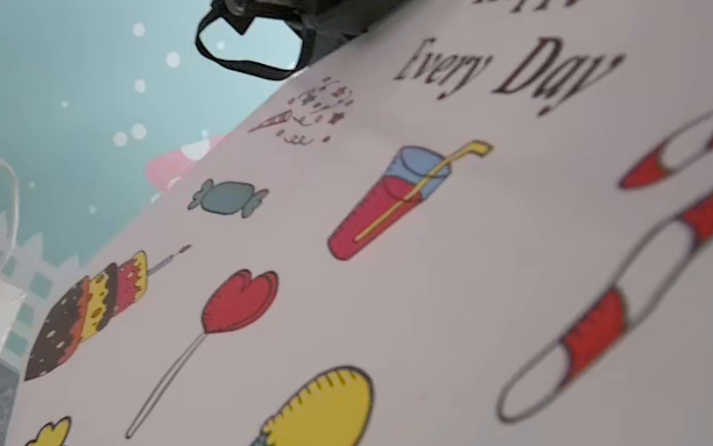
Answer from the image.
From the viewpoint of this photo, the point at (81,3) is 70cm away.
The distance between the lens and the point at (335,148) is 18cm.
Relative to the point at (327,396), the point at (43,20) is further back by 59cm.
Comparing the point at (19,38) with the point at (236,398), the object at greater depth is the point at (19,38).
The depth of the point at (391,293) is 12cm.
